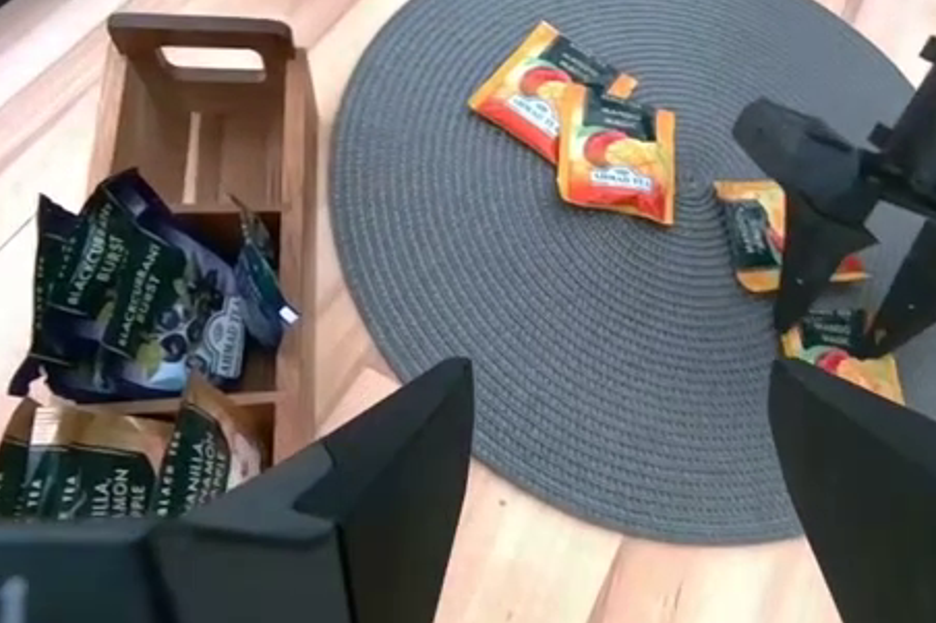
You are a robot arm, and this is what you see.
Question: Answer left or right: which side of the hand is the orange tea sachet at (750, 197) on in the photo?
Answer: Right.

Question: Does 20 inches of forward motion undershoot the orange-yellow tea sachet at (547, 63), in terms of where the gripper's fingertips end up? True or false?
Answer: False.

Question: What horizontal direction in the frame should the orange-yellow tea sachet at (547, 63) be shifted so that it lines up with the gripper?
Answer: Right.

Question: Direction check: does moving the orange tea sachet at (750, 197) to the wooden tray at (212, 125) mean going left or right in the image?
Answer: Left.

Question: To be placed on the orange tea sachet at (750, 197), does the orange-yellow tea sachet at (547, 63) have to go down or up in the frame?
Answer: Down.

